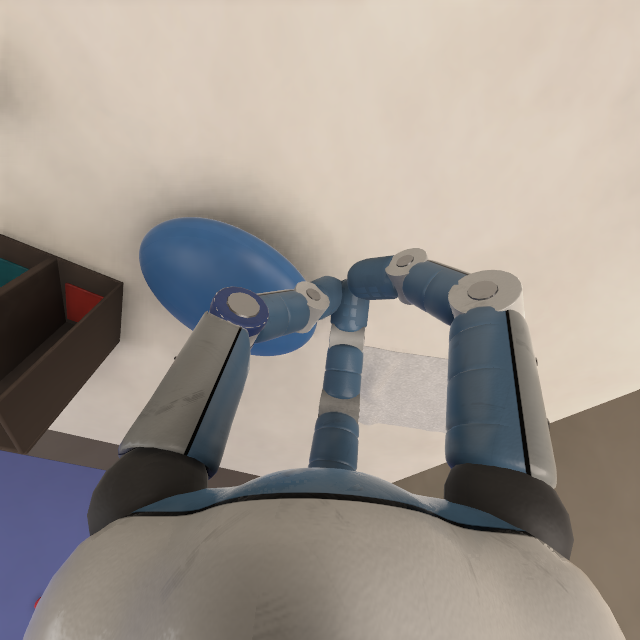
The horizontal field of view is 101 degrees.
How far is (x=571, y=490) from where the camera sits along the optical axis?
1.276 meters

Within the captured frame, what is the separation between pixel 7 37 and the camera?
0.155 meters

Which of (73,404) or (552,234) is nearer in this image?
(552,234)

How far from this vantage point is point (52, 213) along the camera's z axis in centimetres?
22.7

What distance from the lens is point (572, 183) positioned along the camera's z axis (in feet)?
0.637

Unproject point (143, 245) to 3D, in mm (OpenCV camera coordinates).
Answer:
(-143, -60, 212)

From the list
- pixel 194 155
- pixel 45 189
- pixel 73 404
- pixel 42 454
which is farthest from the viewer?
pixel 42 454

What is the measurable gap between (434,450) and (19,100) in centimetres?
68.9

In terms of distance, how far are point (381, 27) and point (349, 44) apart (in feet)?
0.061

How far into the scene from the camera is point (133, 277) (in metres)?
0.269

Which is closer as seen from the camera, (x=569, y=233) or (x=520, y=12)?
(x=520, y=12)

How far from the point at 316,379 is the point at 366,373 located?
73mm

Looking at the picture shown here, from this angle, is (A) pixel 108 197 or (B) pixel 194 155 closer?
(B) pixel 194 155

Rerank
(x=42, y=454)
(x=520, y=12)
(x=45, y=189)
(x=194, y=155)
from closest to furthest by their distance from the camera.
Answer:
(x=520, y=12) → (x=194, y=155) → (x=45, y=189) → (x=42, y=454)

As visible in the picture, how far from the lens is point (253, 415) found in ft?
1.505

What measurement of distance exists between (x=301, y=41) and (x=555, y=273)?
0.905 ft

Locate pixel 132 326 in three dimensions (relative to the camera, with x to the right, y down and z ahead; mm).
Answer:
(-228, 8, 319)

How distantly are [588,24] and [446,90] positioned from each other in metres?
0.073

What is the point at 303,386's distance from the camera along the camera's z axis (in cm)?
39.1

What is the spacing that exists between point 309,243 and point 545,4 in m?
0.189

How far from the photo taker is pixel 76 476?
0.787m

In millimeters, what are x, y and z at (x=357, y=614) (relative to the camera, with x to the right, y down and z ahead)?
(3, 24, 21)

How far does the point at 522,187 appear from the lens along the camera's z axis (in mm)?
198
